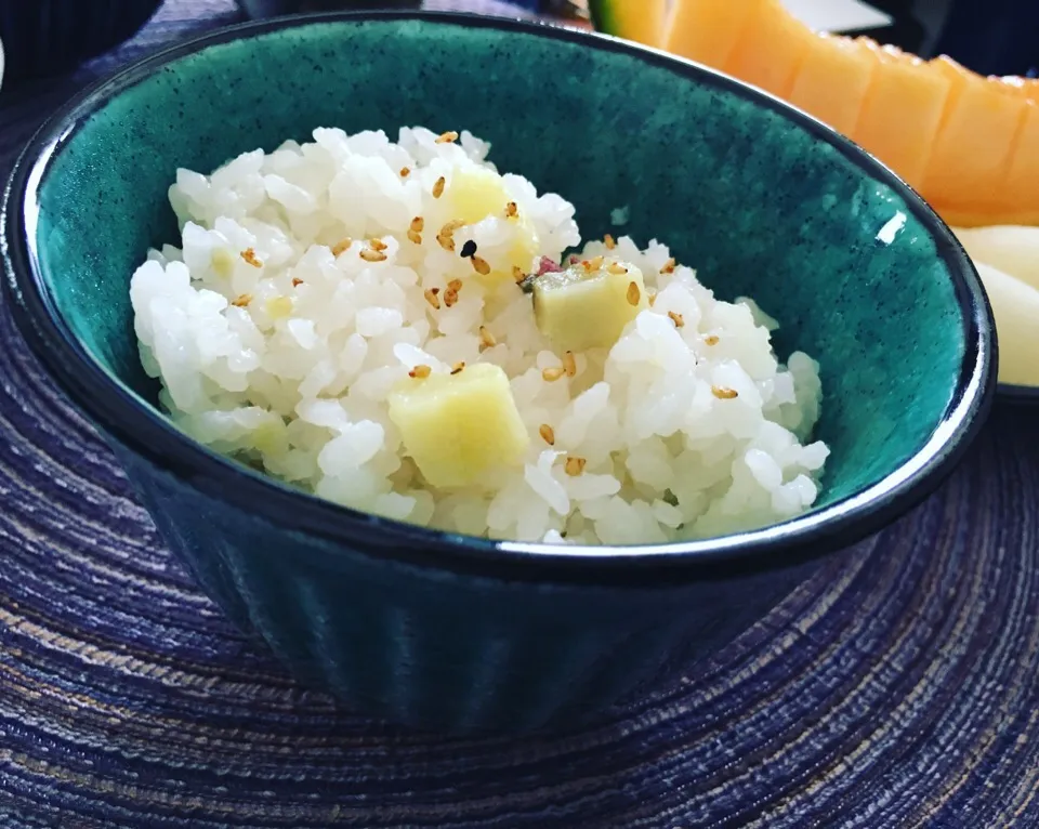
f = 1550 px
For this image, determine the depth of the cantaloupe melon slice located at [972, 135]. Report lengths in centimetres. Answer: around 29.3 cm
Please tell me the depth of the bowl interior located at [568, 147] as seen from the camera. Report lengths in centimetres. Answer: around 23.8 cm
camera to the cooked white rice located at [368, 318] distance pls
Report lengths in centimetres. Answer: around 20.0 cm
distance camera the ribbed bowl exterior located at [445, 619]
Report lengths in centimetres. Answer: around 16.6 cm
